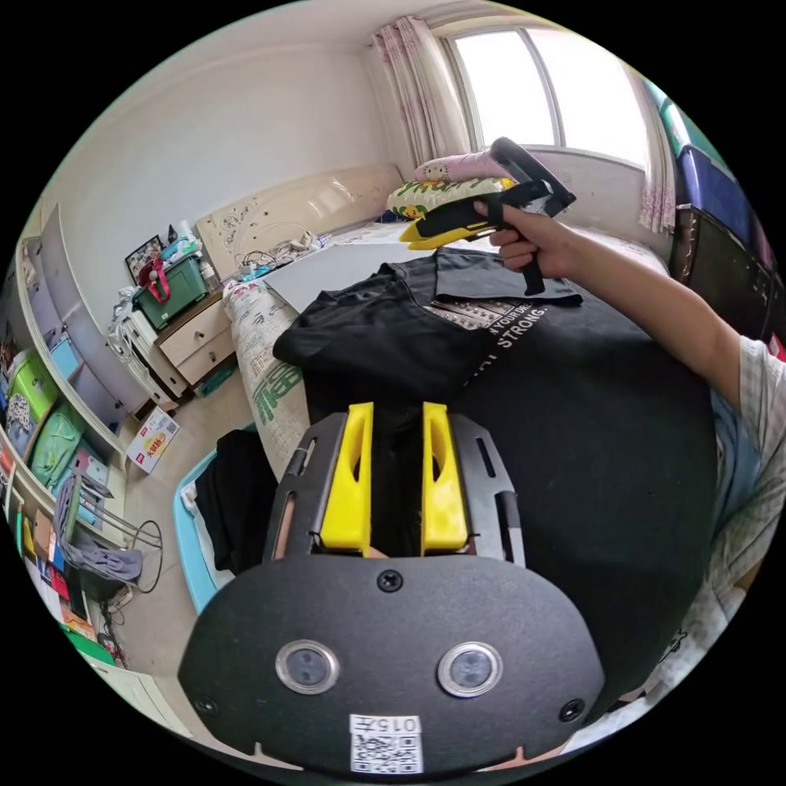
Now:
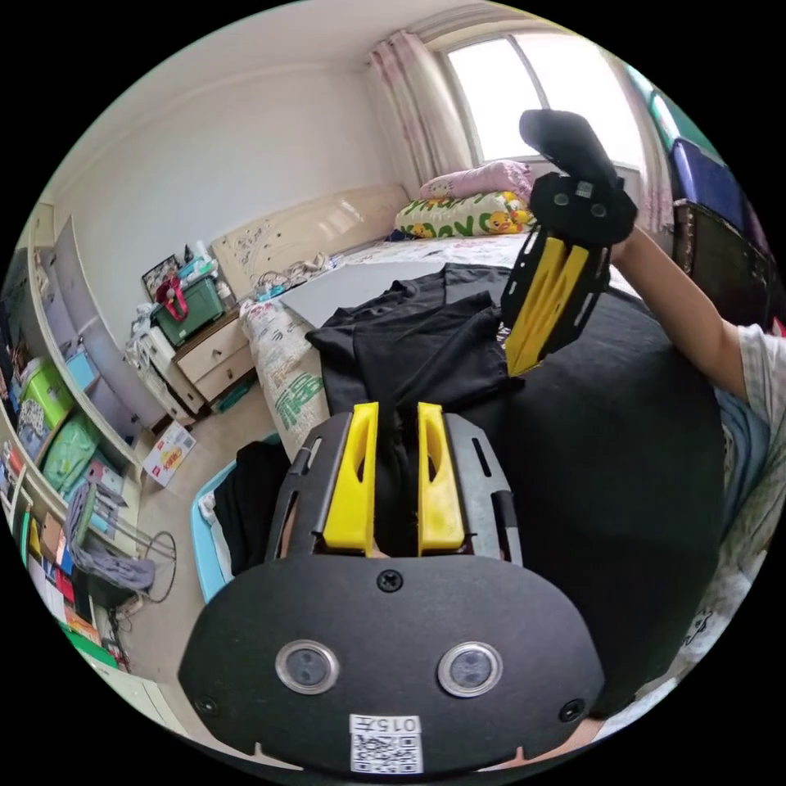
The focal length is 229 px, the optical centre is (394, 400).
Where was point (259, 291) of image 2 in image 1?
[244, 271]
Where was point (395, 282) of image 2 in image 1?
[384, 265]
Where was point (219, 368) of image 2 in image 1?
[202, 351]
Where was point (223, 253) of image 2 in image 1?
[208, 232]
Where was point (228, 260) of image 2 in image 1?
[213, 240]
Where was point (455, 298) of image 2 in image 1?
[447, 284]
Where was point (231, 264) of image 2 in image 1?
[215, 244]
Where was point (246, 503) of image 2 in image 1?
[226, 496]
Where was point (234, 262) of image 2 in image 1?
[219, 241]
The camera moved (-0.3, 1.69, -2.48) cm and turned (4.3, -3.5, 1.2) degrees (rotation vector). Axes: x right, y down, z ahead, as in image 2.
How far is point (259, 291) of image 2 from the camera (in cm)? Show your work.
In image 1: (244, 271)
Lens distortion: too large to triangulate
Depth by eye ≈ 150.7 cm
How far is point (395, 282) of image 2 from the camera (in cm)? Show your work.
In image 1: (384, 265)
Lens distortion: too large to triangulate
Depth by eye ≈ 63.7 cm
